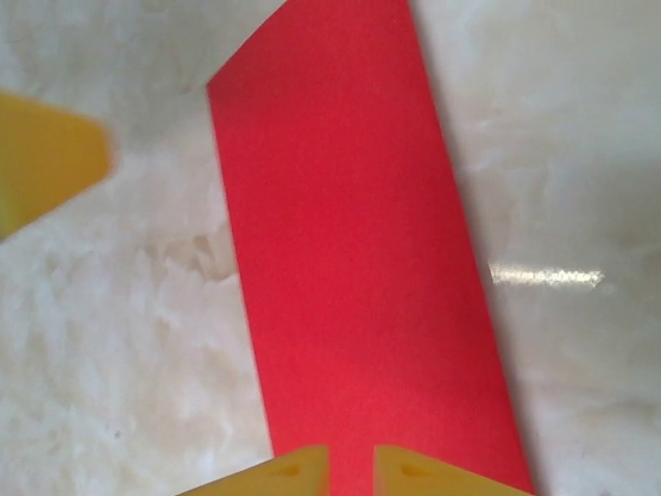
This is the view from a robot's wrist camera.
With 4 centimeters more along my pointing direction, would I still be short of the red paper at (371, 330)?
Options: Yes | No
Yes

